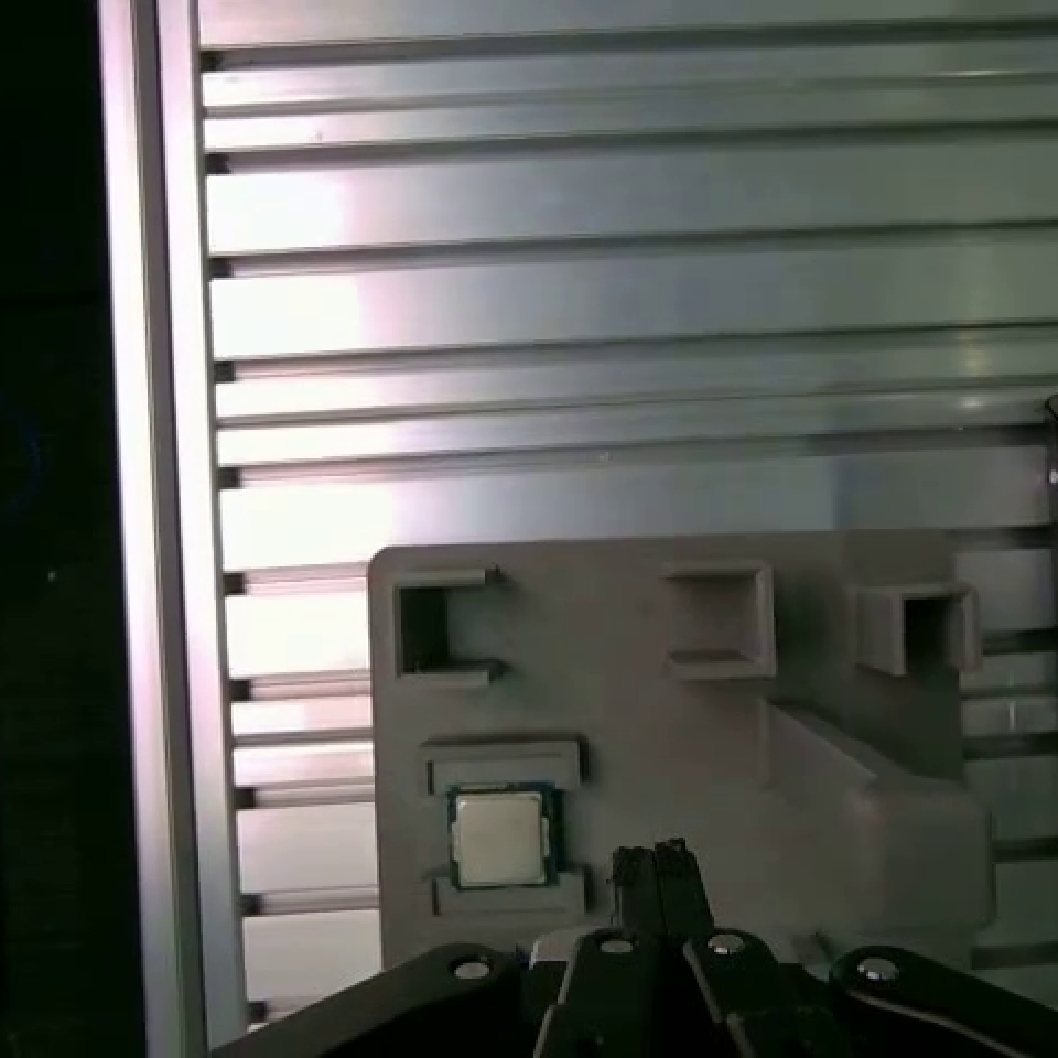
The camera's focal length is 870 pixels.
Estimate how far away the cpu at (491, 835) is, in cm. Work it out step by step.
Actual span ≈ 4.0 cm
Edge pixels: (449, 838), (564, 832)
Span in pixels = √((564 − 449)² + (838 − 832)²) = 115 px
Distance = focal length × actual span ÷ span in pixels = 870 × 4.0 ÷ 115 = 30.3 cm
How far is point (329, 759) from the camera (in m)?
0.325
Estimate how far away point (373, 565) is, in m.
0.323
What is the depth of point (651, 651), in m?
0.322
